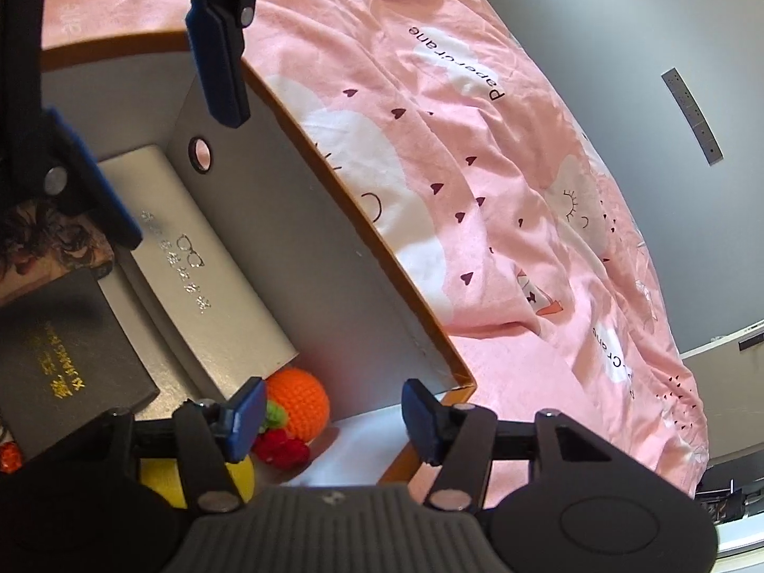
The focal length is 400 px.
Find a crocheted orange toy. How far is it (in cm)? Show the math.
Pixel: (293, 389)
Opposite edges: (282, 369), (318, 434)
Apparent size = √((318 − 282)² + (434 − 369)²) = 74 px
Real size ≈ 3.8 cm
Depth = focal length × real size ÷ apparent size = 400 × 3.8 ÷ 74 = 20.5 cm
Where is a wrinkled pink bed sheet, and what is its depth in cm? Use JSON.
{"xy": [501, 244], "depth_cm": 37.8}
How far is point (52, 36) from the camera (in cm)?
18.1
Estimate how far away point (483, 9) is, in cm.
69.8
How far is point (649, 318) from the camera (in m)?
0.560
